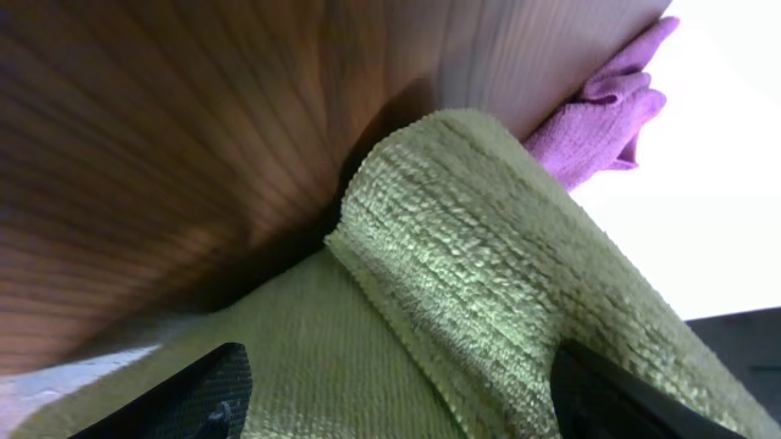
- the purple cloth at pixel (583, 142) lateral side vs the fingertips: Right
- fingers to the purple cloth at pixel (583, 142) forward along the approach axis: 24.5 cm
